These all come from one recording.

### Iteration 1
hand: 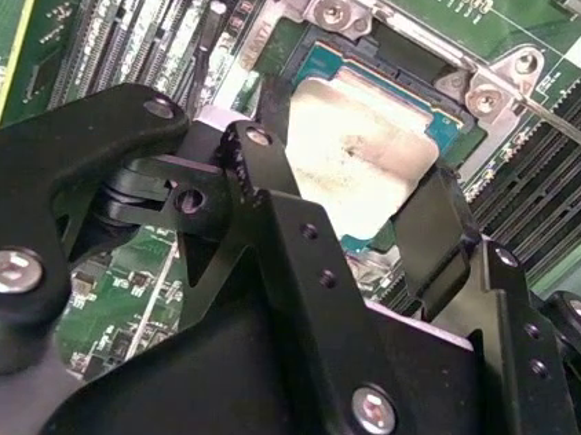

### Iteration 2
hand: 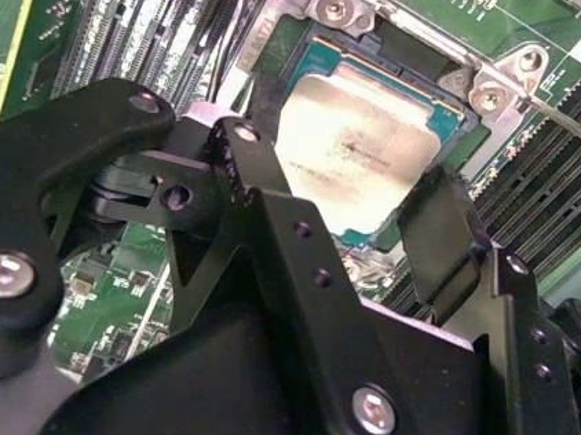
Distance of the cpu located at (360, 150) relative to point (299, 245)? 7.1 cm
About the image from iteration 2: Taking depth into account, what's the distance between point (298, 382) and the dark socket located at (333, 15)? 9.1 cm
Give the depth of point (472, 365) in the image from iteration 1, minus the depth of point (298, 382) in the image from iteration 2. 2.2 cm
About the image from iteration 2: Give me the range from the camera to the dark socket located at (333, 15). 12.7 cm
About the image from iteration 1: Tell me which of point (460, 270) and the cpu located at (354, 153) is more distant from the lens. The cpu located at (354, 153)
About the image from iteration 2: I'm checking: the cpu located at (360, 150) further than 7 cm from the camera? Yes
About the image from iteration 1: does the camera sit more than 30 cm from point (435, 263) No
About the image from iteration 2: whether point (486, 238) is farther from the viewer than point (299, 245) Yes
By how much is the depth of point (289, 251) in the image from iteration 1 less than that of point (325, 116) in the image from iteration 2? 6.0 cm
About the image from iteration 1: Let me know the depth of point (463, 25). 13.2 cm
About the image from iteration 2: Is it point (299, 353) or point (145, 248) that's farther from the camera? Point (145, 248)
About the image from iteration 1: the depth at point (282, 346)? 7.3 cm
